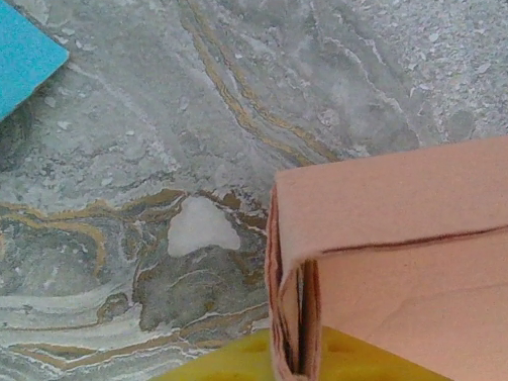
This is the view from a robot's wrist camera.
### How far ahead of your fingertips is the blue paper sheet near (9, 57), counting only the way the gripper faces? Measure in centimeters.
Still 3.4cm.

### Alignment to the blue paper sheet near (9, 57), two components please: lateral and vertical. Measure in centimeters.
Shift 7.2cm left and 6.2cm up.

